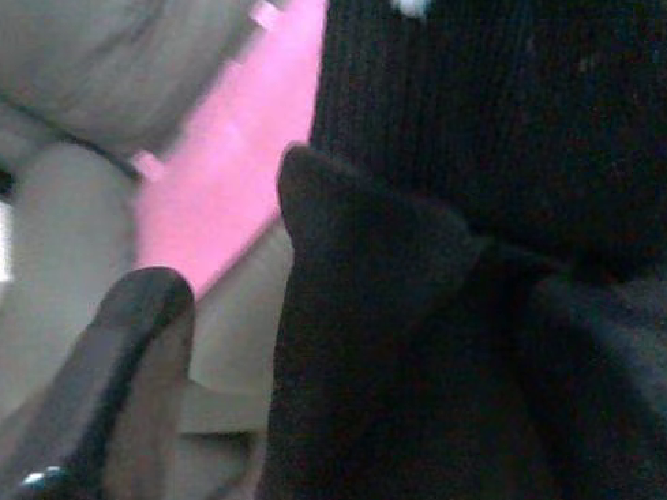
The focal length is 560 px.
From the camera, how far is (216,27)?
0.93 metres

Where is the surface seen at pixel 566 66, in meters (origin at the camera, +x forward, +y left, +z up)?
(0.086, -0.035, 0.028)

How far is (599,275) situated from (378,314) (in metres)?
0.04

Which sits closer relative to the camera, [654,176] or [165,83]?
[654,176]

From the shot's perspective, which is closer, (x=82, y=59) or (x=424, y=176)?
(x=424, y=176)

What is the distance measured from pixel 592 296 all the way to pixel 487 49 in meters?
0.04

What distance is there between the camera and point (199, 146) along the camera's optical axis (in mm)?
864

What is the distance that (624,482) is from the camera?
2.65 inches

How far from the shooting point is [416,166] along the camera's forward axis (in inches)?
3.12

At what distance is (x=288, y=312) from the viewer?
0.09 metres

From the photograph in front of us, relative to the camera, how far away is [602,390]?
0.240ft

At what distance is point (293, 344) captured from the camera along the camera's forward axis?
0.09 metres

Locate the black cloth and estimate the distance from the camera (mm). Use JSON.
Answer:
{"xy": [483, 342], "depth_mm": 93}

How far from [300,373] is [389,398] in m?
0.01

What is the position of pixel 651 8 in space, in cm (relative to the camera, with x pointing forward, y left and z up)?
(8.9, -5.0, 3.8)

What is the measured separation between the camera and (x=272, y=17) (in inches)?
34.51

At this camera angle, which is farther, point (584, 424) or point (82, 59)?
point (82, 59)

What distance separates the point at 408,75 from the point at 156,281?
0.176 ft
